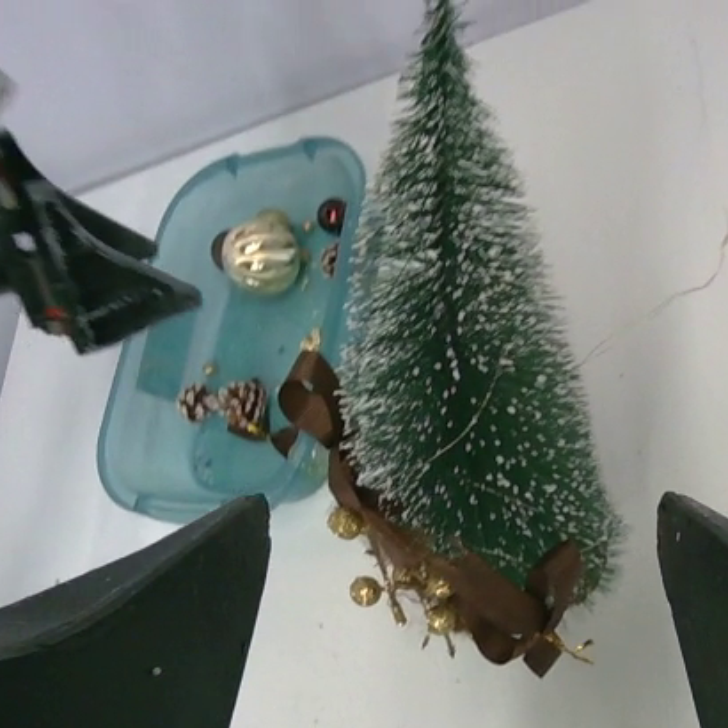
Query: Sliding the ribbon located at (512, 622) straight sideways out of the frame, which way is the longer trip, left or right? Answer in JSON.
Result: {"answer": "left"}
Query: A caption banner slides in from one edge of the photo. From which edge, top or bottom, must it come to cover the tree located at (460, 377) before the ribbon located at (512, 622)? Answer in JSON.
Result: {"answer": "top"}
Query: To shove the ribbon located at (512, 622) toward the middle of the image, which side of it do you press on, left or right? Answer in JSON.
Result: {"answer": "right"}
